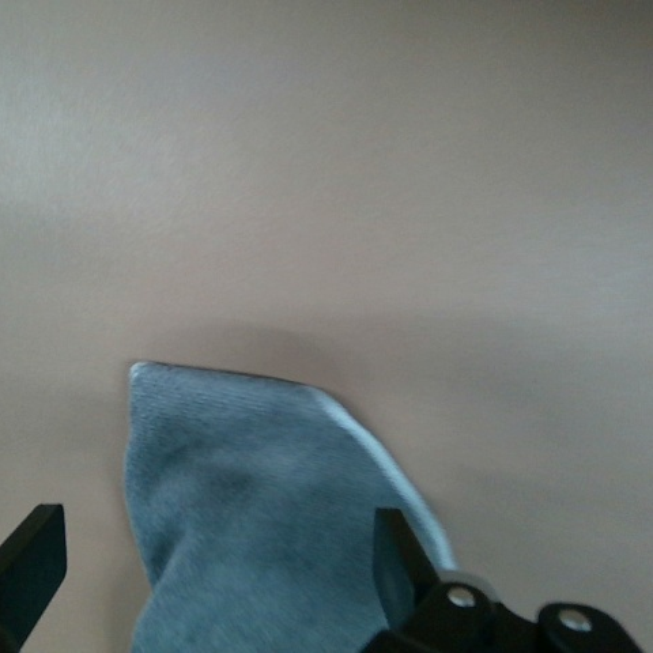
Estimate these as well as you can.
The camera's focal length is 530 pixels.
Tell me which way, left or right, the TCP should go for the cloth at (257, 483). right
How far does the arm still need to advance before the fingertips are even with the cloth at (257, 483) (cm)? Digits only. 6.0
